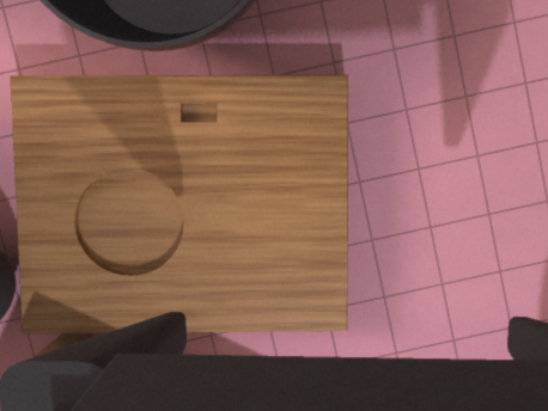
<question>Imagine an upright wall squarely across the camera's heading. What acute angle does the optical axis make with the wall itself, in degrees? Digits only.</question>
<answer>9</answer>
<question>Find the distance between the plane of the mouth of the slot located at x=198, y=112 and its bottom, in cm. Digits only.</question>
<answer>0.4</answer>
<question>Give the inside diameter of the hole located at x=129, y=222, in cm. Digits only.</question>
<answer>4.5</answer>
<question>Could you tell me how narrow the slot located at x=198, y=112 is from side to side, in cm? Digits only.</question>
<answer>0.8</answer>
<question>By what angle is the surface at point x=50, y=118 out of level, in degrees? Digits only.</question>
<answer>0</answer>
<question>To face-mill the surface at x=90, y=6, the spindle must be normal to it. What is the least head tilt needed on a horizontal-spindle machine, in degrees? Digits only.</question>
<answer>26</answer>
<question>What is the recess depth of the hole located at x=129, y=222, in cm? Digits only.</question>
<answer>0.3</answer>
